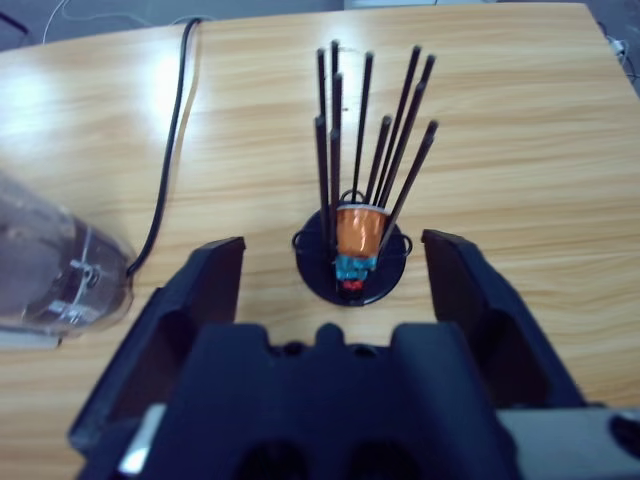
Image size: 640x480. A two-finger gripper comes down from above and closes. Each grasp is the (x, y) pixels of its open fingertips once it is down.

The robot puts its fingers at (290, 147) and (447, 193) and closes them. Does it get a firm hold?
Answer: Yes

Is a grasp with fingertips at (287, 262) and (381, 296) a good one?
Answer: No

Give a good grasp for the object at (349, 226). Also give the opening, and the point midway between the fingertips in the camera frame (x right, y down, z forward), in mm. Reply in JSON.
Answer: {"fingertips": [[300, 164], [425, 208]], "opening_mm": 65, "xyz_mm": [16, -33, 145]}

